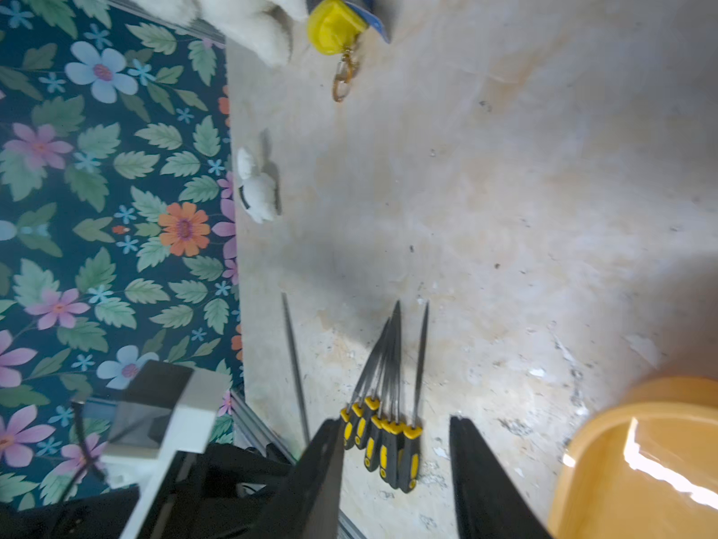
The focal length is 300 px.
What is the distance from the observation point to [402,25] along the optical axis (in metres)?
0.27

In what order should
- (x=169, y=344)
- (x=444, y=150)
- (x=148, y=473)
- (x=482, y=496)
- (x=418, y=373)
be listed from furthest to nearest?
(x=169, y=344) > (x=418, y=373) > (x=444, y=150) > (x=148, y=473) > (x=482, y=496)

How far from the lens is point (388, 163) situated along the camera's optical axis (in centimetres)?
29.3

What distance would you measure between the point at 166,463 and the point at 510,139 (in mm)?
266

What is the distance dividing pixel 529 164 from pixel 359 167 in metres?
0.18

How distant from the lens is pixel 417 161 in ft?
0.88

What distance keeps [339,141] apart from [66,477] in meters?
0.76

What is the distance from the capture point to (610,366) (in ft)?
0.55

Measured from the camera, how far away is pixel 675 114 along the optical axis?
138 millimetres

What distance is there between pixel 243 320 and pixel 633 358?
64.1 cm

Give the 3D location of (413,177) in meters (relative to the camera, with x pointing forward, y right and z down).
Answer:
(0.272, 0.051, -0.079)

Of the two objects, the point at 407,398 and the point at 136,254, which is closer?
the point at 407,398

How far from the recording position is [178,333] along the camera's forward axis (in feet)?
2.31

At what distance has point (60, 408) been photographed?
0.61m

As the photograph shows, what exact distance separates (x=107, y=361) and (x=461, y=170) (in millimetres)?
734

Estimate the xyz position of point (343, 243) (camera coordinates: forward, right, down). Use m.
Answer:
(0.360, -0.015, -0.029)

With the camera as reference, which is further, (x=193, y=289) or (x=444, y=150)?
(x=193, y=289)

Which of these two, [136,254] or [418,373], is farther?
[136,254]

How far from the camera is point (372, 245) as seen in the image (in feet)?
1.05

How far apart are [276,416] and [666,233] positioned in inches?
22.78

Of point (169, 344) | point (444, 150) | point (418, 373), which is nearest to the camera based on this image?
point (444, 150)

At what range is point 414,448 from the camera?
28.7cm

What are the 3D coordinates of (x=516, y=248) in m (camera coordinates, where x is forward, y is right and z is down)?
(0.205, 0.113, -0.014)
